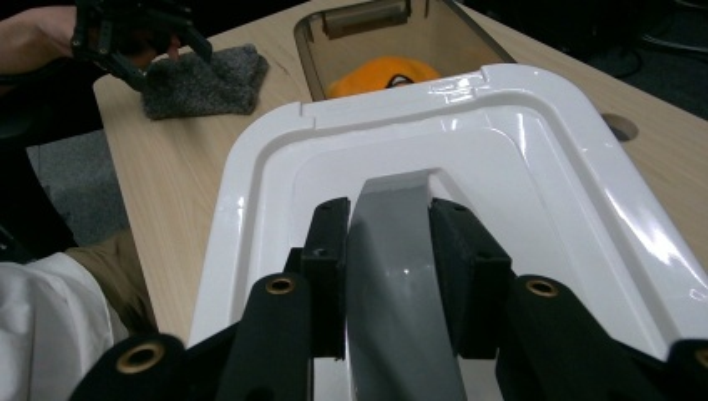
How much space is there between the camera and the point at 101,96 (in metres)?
0.56

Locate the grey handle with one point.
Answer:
(401, 251)

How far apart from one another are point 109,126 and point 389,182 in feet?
1.75

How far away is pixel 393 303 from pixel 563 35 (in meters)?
1.96

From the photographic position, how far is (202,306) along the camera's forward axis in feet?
0.39

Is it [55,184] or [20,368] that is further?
[55,184]

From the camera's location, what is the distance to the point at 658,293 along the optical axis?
0.289 feet

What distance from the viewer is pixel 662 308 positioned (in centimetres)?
8.7

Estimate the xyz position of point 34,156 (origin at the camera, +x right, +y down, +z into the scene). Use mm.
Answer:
(-1355, -187, 1527)

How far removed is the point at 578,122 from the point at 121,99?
24.14 inches

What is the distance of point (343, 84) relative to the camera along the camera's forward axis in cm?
36.0

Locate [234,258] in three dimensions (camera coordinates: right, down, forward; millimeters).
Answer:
(-43, 21, 130)

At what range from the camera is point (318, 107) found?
183 millimetres

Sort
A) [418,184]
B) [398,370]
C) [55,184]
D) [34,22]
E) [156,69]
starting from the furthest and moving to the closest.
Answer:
[55,184] → [156,69] → [34,22] → [418,184] → [398,370]

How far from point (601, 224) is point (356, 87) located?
268 millimetres

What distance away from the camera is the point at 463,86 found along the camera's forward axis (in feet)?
0.57

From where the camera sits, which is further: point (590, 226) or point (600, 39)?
point (600, 39)

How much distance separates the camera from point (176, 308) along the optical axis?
32.6cm
